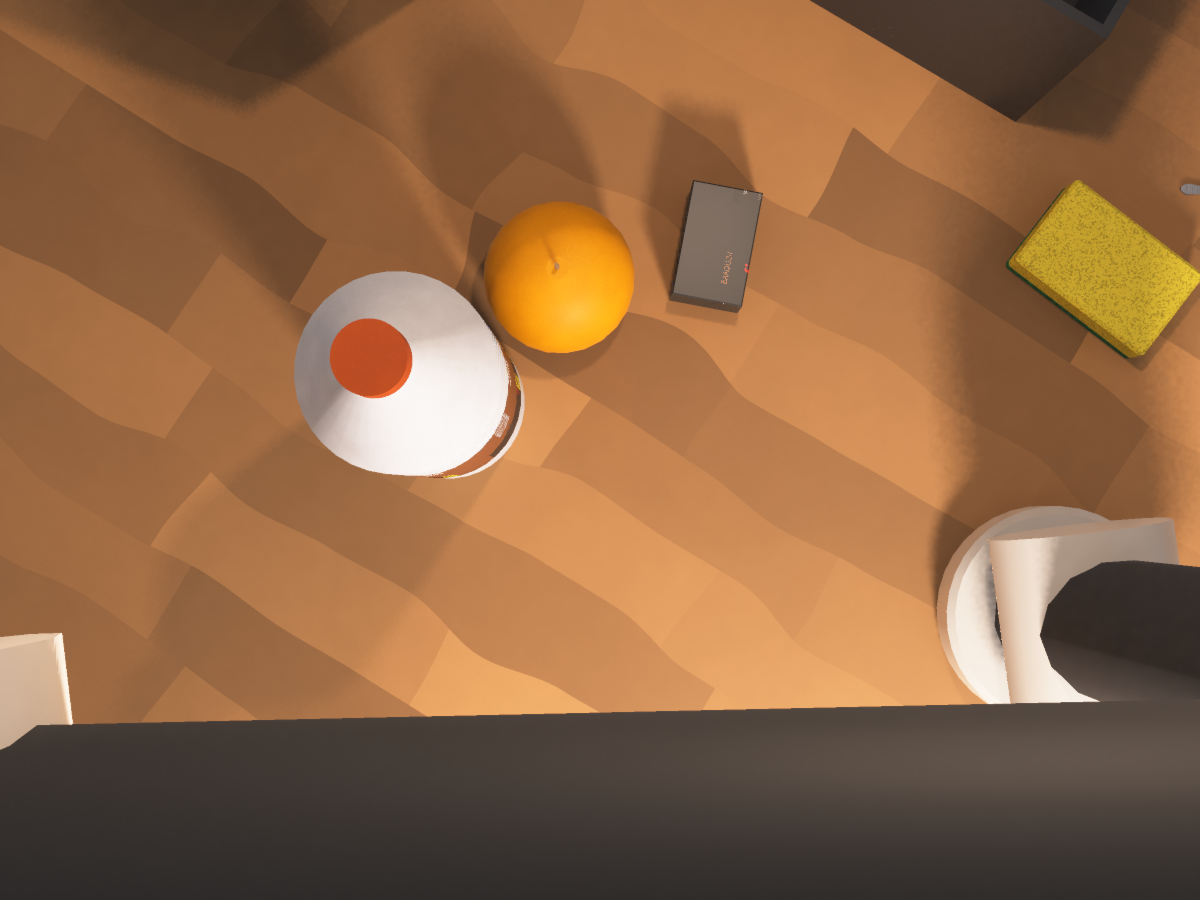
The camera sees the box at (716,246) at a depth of 35.2 in.
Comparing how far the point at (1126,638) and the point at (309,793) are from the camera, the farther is the point at (1126,638).
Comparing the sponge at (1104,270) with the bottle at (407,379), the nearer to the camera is the bottle.
